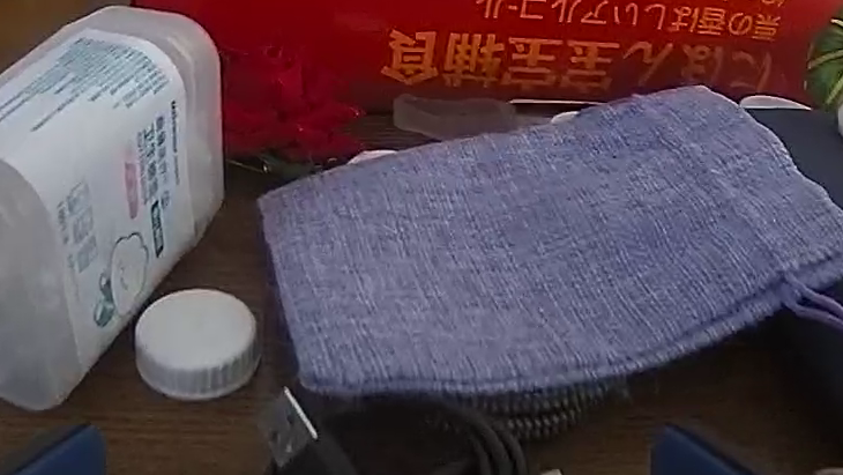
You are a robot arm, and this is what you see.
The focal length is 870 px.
To reach the purple drawstring pouch at column 619, row 238, which way would the white cap at column 196, row 338 need to slide across the image, right or left?
right

Would a finger opening of 1 cm be too small for the white cap at column 196, row 338? (yes/no)
yes

In the image, is the purple drawstring pouch at column 619, row 238 up or down from the white cap at column 196, row 338?
up

